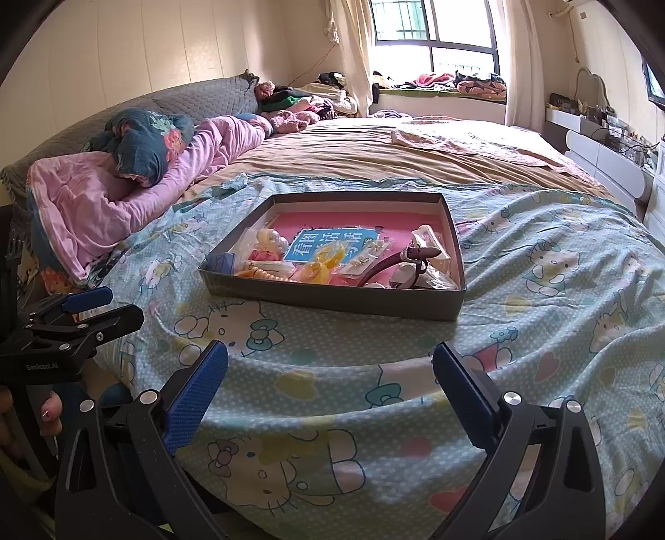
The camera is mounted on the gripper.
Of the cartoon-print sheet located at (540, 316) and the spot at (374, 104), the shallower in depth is the cartoon-print sheet located at (540, 316).
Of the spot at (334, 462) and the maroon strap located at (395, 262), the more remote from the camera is the maroon strap located at (395, 262).
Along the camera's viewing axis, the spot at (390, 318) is twenty-five centimetres out.
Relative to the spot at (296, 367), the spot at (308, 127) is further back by one hundred thirty-three centimetres.
